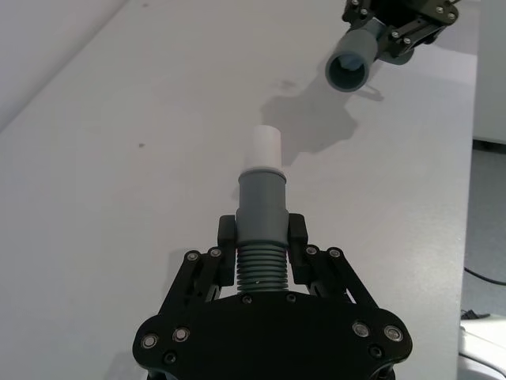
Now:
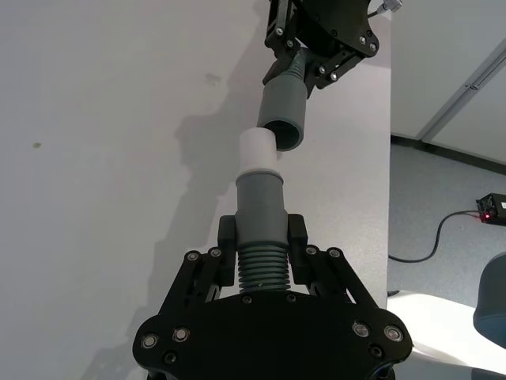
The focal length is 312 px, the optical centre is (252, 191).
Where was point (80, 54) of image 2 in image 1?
[174, 68]
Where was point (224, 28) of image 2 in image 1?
[300, 37]
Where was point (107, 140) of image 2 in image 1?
[194, 141]
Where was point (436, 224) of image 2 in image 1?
out of view
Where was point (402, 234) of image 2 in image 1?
[496, 252]
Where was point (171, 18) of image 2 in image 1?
[251, 32]
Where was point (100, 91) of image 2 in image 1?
[189, 99]
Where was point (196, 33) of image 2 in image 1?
[273, 44]
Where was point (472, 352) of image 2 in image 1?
out of view
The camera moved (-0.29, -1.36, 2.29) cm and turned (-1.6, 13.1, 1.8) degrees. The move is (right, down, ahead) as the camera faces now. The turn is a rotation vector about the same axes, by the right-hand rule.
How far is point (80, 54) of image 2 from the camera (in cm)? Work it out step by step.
Same point in image 1: (174, 68)
Lens distortion: small
With the camera's turn undone = (174, 68) rotated by (1.6, -13.1, -1.8) degrees = (86, 50)
Parallax in x = 86 − 80 = 6 px, too small to triangulate
Depth by eye ≈ 37.3 cm
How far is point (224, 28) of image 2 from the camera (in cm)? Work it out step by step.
Same point in image 1: (300, 37)
Lens distortion: small
With the camera's turn undone = (300, 37) rotated by (1.6, -13.1, -1.8) degrees = (223, 27)
Parallax in x = 223 − 224 = -1 px, too small to triangulate
Depth by eye ≈ 43.0 cm
